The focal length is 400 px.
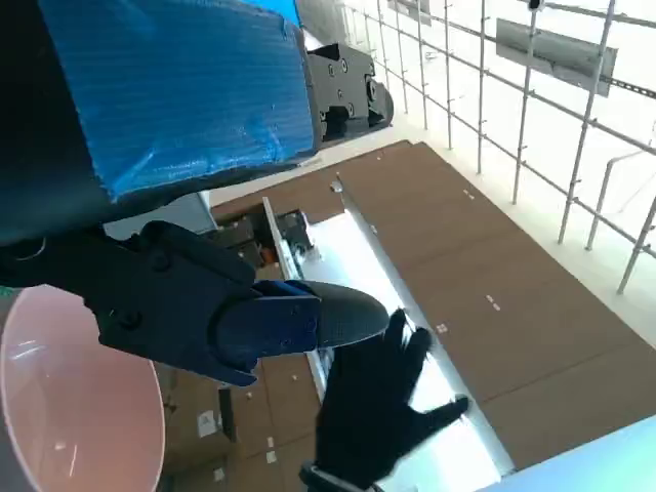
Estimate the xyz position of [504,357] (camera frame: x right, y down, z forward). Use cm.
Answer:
(91.3, 55.8, 205.2)

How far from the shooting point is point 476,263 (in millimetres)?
2533

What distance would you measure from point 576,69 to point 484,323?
1.74 meters

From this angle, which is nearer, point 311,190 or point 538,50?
point 538,50

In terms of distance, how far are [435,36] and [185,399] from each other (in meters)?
3.69

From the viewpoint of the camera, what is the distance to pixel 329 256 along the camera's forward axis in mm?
3195

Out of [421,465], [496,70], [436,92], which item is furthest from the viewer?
[436,92]

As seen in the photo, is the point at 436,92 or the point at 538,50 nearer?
the point at 538,50

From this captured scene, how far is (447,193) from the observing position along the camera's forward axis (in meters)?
3.09

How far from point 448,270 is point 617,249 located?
46.65 inches

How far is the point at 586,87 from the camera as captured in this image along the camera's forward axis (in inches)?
98.39

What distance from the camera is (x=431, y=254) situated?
266.6 centimetres

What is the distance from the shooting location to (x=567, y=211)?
9.392 ft

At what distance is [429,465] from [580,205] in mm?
2054

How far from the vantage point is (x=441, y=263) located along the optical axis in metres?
2.60

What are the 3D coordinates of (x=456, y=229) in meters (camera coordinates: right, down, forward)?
(0.902, -0.135, 2.794)

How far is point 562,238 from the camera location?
2794mm

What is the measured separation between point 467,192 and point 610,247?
39.66 inches

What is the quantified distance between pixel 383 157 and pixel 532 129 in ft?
3.94

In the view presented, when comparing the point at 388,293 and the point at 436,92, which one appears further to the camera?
the point at 436,92

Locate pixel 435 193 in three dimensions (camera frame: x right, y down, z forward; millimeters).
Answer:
(839, -429, 3119)

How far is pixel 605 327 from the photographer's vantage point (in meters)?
2.06

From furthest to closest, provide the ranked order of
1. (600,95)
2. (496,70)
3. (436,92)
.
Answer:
1. (436,92)
2. (496,70)
3. (600,95)
